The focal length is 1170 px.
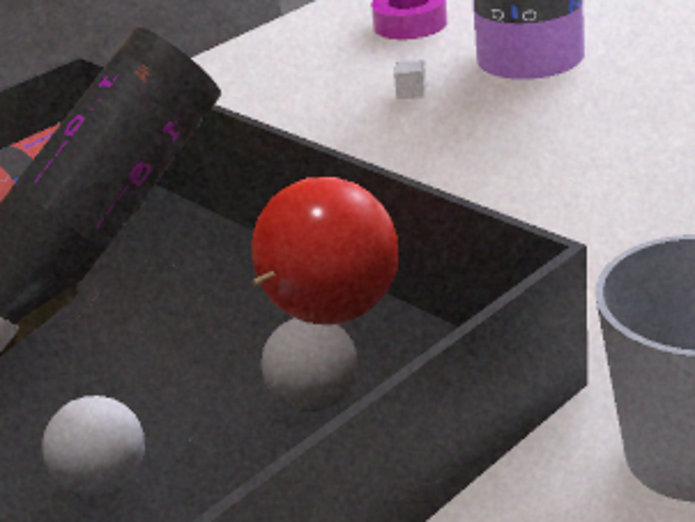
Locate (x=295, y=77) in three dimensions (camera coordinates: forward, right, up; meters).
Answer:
(0.850, -0.037, 0.132)

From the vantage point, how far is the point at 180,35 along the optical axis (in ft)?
9.145

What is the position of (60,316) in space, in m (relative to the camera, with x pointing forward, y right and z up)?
(0.621, -0.149, -0.029)

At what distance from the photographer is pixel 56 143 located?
523mm

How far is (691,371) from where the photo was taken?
40.7 cm

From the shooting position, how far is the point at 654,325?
1.565 feet

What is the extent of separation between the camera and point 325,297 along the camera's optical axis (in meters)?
0.482

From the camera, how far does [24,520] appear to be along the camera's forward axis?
49.3 centimetres

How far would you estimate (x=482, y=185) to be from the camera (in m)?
0.687

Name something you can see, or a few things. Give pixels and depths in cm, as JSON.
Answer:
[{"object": "ball", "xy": [93, 444], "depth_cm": 47.6}, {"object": "cup", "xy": [693, 396], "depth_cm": 41.5}]

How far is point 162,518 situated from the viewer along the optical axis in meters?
0.483
